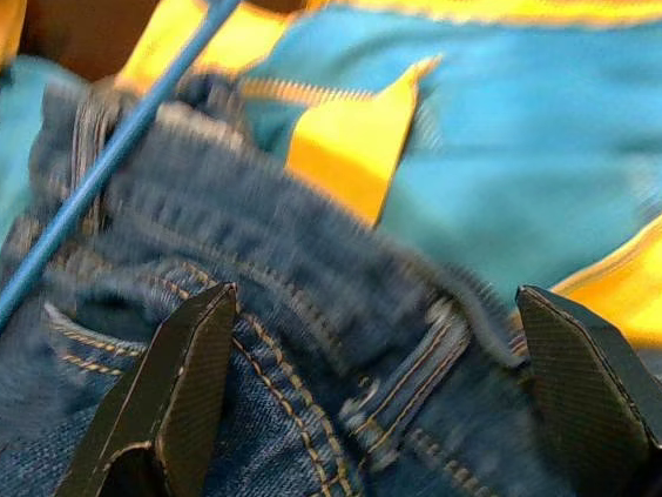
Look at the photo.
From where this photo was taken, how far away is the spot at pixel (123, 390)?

7.5 cm.

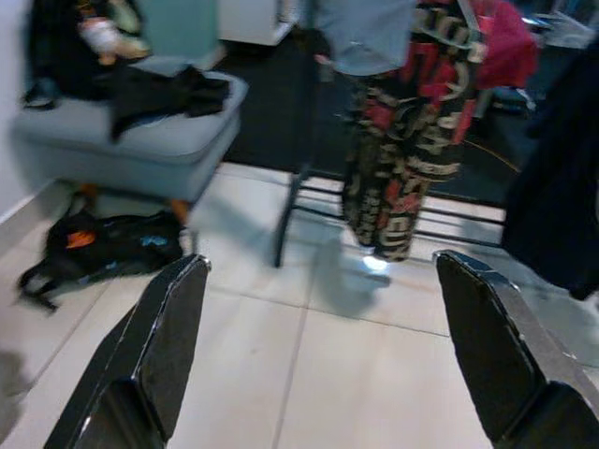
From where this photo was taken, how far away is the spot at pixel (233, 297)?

106.8 cm.

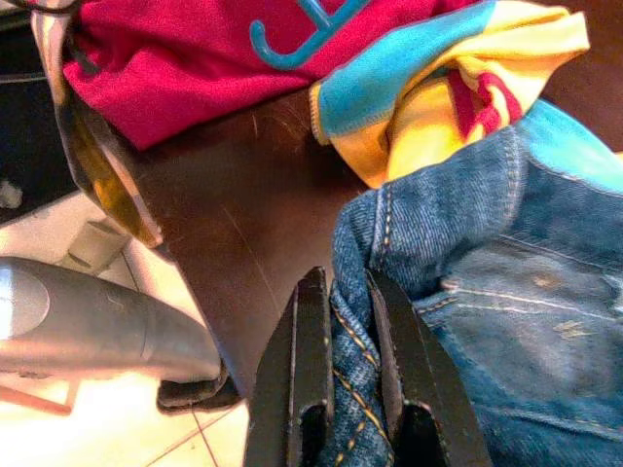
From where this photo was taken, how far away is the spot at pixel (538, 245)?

13.8 cm.

